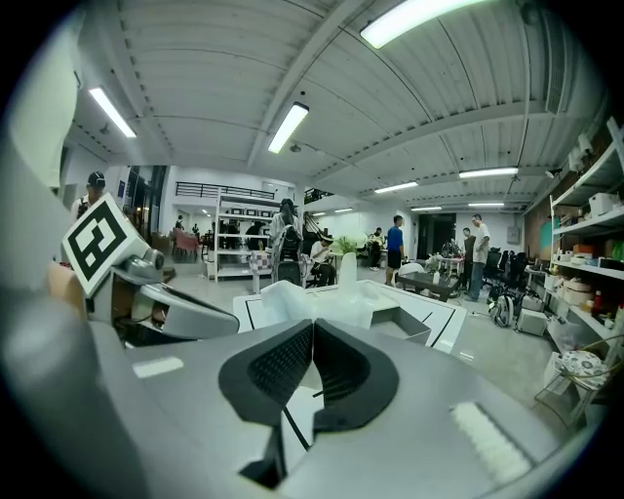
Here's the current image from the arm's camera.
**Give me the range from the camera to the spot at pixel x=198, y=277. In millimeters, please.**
It's 2734 millimeters away.

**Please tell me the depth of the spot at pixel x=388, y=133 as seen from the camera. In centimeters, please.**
I'd estimate 189.5 centimeters.

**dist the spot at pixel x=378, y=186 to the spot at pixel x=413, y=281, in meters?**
About 3.911 meters.

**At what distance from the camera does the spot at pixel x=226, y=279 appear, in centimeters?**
289.4 centimeters or so.

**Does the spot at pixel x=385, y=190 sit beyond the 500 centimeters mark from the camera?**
no

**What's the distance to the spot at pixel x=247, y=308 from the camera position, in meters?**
I'd say 0.447 meters.

